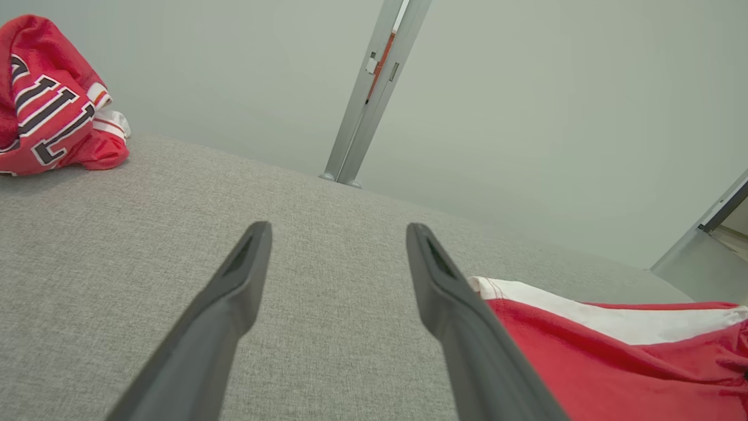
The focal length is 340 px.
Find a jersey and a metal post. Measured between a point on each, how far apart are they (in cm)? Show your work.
Jersey: at (16, 102), depth ~ 22.8 cm
Metal post: at (376, 82), depth ~ 66.0 cm
Difference in the image plane ~ 36.3 cm
Depth difference = 66.0 - 22.8 = 43.2 cm
Distance = sqrt(difference in the image plane**2 + depth difference**2) = sqrt(36.3**2 + 43.2**2) = 56.4 cm
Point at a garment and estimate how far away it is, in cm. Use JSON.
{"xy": [632, 386], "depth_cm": 25.4}
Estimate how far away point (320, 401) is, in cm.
18.7
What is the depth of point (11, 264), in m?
0.195
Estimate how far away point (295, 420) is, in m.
0.175
